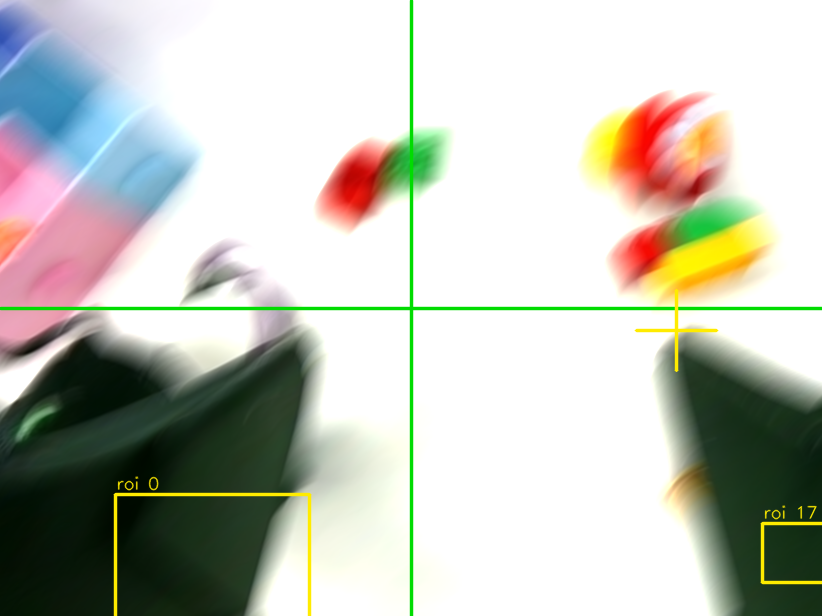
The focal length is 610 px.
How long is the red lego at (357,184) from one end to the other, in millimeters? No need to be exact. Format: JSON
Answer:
{"estimate_mm": 61}
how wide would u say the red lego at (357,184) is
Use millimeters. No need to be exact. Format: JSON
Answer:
{"estimate_mm": 38}
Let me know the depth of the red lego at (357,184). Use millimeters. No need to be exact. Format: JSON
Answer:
{"estimate_mm": 464}
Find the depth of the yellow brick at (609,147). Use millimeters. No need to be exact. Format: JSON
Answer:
{"estimate_mm": 410}
